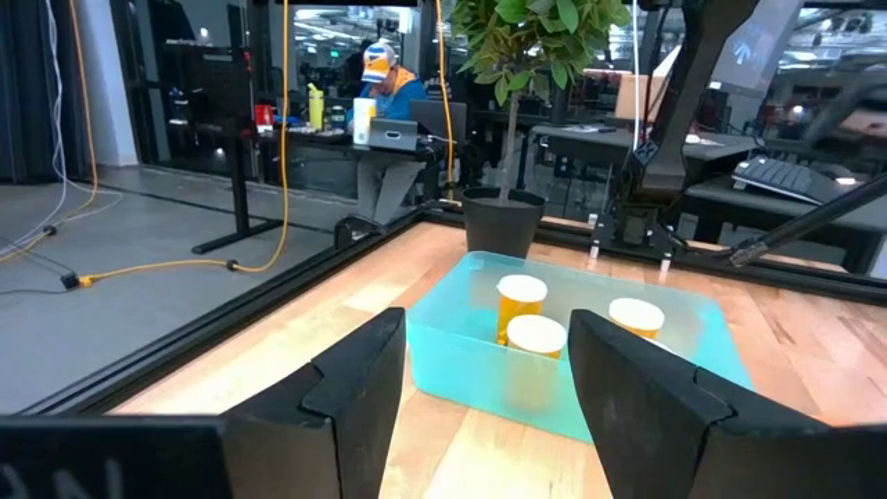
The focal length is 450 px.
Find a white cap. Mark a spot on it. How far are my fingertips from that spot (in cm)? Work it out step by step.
Where the fingertips would meet: pixel (489, 332), depth ≈ 11.0 cm
White cap: pixel (521, 289), depth ≈ 42.4 cm
Ahead = object depth − fingertip depth = 42.4 − 11.0 = 31.4 cm
Right of the fingertips ≈ 6.0 cm
Down from the fingertips ≈ 1.4 cm
Straight-line distance = √(ahead² + right² + down²) = √(31.4² + 6.0² + 1.4²) = 32.0 cm
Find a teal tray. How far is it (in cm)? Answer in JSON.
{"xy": [513, 383], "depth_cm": 33.2}
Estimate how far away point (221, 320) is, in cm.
43.3
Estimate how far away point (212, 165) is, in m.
4.80
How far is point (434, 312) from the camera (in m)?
0.40
